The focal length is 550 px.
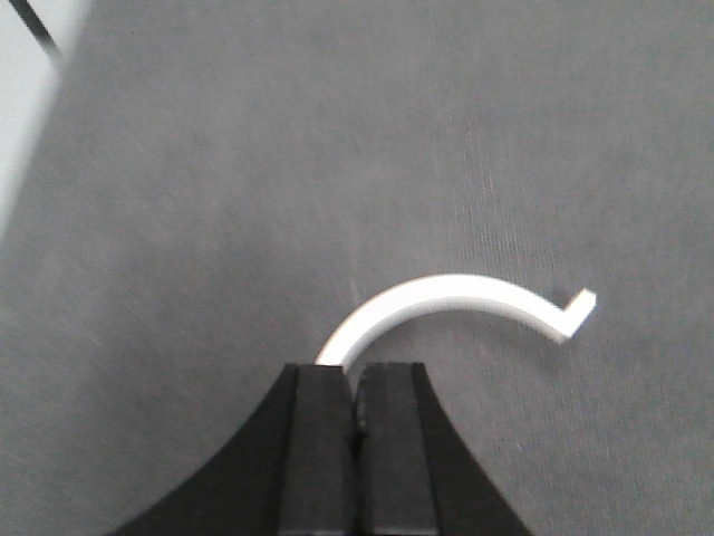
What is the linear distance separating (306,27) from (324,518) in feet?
1.306

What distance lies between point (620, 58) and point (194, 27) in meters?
0.310

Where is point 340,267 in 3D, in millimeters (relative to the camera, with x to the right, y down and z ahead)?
(-1, 13, 319)

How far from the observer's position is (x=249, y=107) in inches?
15.17

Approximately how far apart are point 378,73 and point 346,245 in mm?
138

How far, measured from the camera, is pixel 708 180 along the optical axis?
32.8 centimetres

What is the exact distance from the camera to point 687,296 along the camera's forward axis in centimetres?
29.5

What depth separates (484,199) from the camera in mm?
332

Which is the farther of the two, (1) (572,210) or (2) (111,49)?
(2) (111,49)

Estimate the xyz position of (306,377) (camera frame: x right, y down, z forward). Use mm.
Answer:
(-7, 25, 105)

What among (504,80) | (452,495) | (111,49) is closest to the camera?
(452,495)

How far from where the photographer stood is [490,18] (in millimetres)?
405

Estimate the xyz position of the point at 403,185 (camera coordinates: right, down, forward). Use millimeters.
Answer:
(38, -36, 341)

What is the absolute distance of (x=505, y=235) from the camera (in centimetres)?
32.0

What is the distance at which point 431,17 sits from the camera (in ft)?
1.346

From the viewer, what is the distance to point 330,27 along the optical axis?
1.359 ft

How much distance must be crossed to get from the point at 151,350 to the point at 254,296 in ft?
0.211

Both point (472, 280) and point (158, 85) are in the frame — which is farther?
point (158, 85)

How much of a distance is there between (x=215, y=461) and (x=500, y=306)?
228 mm

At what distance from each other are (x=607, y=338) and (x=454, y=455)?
0.776 feet

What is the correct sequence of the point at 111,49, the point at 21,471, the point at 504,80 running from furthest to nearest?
the point at 111,49, the point at 504,80, the point at 21,471

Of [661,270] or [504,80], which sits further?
[504,80]

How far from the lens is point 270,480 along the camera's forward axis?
7.7 centimetres
